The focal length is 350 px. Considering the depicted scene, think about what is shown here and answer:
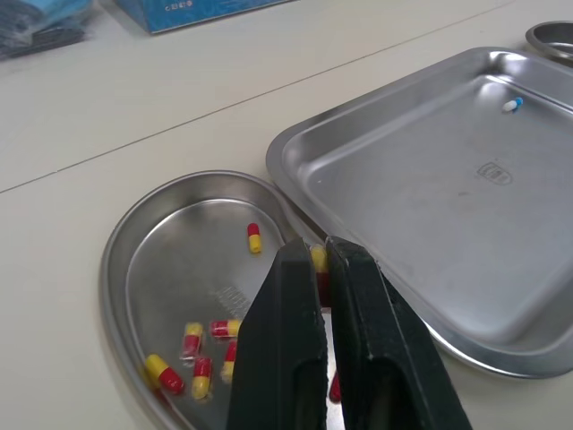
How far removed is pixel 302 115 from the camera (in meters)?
0.310

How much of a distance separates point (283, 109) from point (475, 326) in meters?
0.226

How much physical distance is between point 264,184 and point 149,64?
246 mm

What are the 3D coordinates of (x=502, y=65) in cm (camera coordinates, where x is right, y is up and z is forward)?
(21.4, 14.9, 34.7)

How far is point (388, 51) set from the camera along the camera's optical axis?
0.394 meters

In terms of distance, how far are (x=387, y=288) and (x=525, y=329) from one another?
151 mm

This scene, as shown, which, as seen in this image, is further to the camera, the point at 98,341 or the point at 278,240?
the point at 278,240

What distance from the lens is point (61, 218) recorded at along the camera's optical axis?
23.1 cm

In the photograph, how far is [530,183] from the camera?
0.257 meters

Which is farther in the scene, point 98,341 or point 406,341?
point 98,341

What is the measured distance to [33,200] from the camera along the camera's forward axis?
0.796 ft

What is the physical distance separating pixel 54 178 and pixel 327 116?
0.208 metres

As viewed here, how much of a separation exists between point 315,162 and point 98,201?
0.513 feet

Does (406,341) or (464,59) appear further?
(464,59)

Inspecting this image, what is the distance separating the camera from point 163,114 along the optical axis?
0.314m

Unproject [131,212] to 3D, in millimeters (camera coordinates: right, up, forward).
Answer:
(-91, 2, 207)

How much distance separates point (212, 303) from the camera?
0.194 m

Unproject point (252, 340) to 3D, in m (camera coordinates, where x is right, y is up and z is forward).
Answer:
(-0.006, -0.023, 0.065)

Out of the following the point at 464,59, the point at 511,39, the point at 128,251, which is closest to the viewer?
the point at 128,251

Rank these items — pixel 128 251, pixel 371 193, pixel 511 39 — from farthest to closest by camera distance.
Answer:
pixel 511 39 → pixel 371 193 → pixel 128 251

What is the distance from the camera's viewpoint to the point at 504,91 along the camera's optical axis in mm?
340

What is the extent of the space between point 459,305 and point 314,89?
23.5 centimetres

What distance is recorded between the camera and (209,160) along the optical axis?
0.271 m
